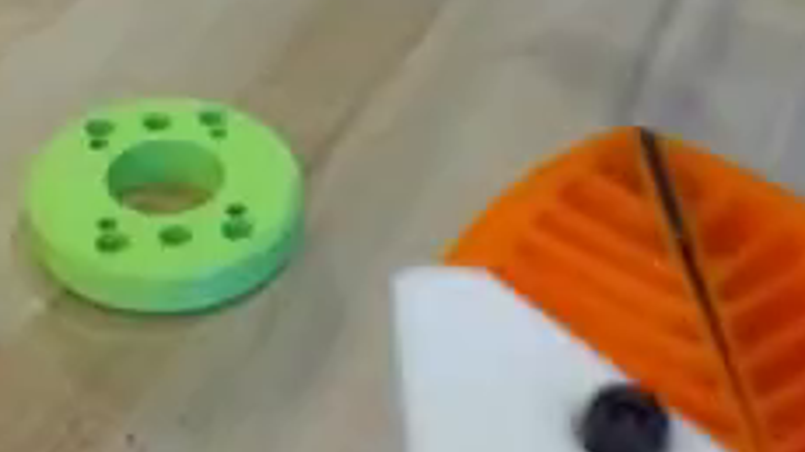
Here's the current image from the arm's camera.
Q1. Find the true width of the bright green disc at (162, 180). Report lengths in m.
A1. 0.087 m

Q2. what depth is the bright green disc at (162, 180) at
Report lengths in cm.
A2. 43.7 cm

